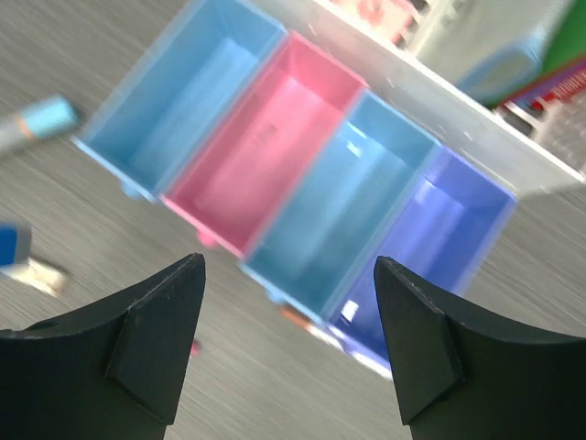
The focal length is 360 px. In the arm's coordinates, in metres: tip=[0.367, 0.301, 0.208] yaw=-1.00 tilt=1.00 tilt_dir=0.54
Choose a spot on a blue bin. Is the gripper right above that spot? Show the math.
Blue bin: at (153, 124)
Going straight down, the gripper lands at: (280, 263)
Error right in the image ≈ -0.118 m
Error up in the image ≈ 0.125 m
Image right, in the arm's axes = (cos(yaw), sin(yaw)) = (cos(-1.00), sin(-1.00)) = (0.540, -0.841)
Image up, in the arm's axes = (-sin(yaw), cos(yaw)) = (0.841, 0.540)
Move = error right × image right + error up × image up = -0.118 × (0.540, -0.841) + 0.125 × (0.841, 0.540) = (0.041, 0.167) m
Target = tip + move = (0.367, 0.301) + (0.041, 0.167) = (0.408, 0.468) m
Distance to move = √(0.041² + 0.167²) = 0.172 m
Lined up (within 0.02 m)? 0.172 ≥ 0.02, so no
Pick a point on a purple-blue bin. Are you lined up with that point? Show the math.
Purple-blue bin: at (446, 228)
Going straight down, the gripper lands at: (280, 263)
Error right in the image ≈ 0.159 m
Error up in the image ≈ 0.035 m
Image right, in the arm's axes = (cos(yaw), sin(yaw)) = (cos(-1.00), sin(-1.00)) = (0.540, -0.841)
Image up, in the arm's axes = (-sin(yaw), cos(yaw)) = (0.841, 0.540)
Move = error right × image right + error up × image up = 0.159 × (0.540, -0.841) + 0.035 × (0.841, 0.540) = (0.115, -0.115) m
Target = tip + move = (0.367, 0.301) + (0.115, -0.115) = (0.482, 0.186) m
Distance to move = √(0.115² + (-0.115)²) = 0.163 m
Lined up (within 0.02 m)? 0.163 ≥ 0.02, so no
